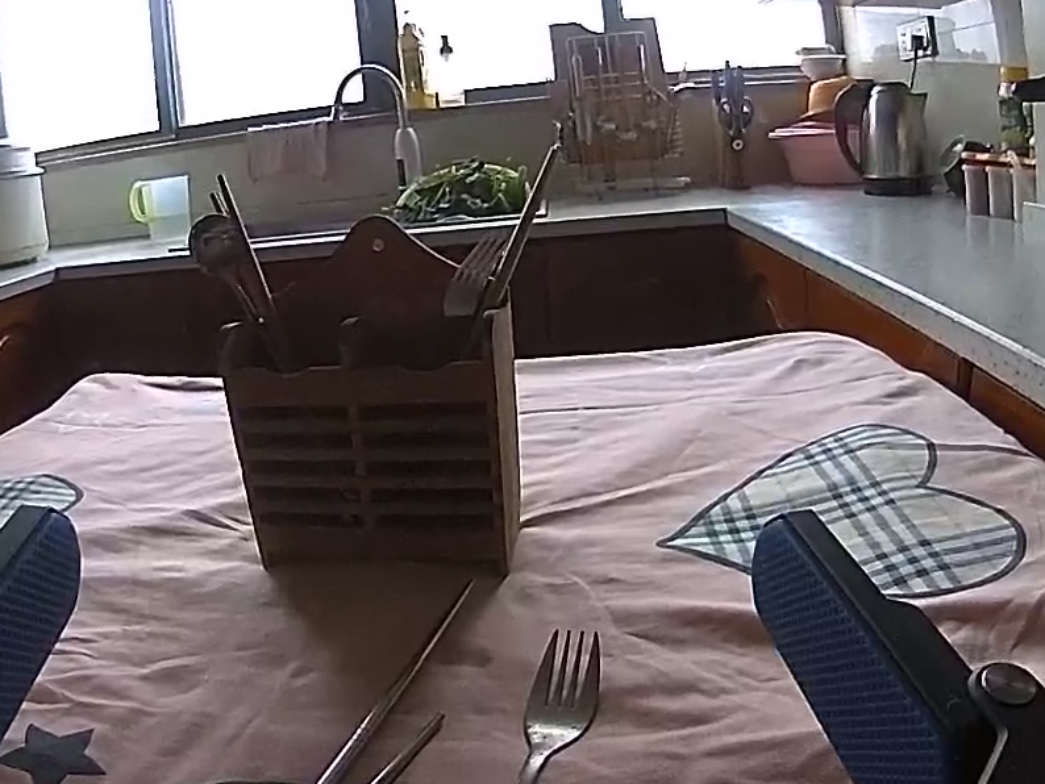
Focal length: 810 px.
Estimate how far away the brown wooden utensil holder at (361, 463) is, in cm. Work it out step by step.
Real size ≈ 14.6 cm
Edge pixels: (240, 459), (516, 437)
Size in pixels = √((516 - 240)² + (459 - 437)²) = 277 px
Distance from the camera = focal length · real size / size in pixels = 810 · 14.6 / 277 = 42.7 cm
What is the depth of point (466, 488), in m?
0.397
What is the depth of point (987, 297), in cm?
58.2
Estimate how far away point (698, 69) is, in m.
2.071
